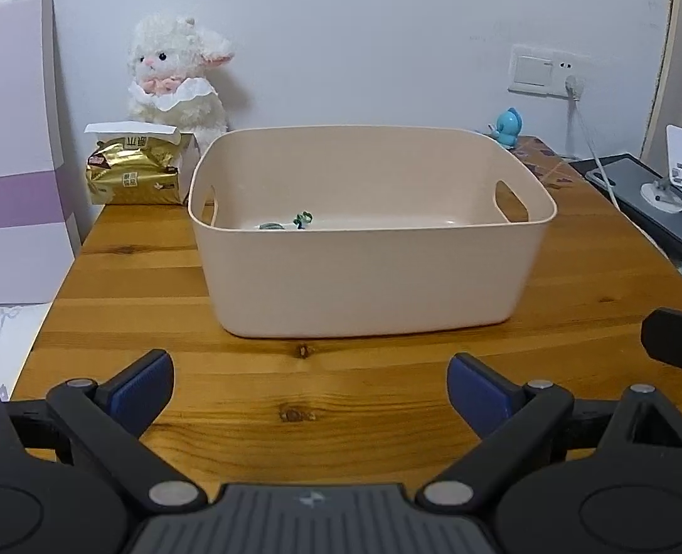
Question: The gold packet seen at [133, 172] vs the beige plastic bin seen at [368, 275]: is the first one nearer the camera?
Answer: No

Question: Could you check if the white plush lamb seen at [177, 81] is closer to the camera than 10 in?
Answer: No

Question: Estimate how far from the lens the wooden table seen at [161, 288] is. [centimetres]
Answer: 44.9

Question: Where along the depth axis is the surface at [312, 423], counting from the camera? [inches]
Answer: 13.3

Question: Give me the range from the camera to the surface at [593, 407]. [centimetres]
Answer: 9.2

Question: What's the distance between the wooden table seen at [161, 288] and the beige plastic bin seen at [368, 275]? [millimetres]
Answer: 226

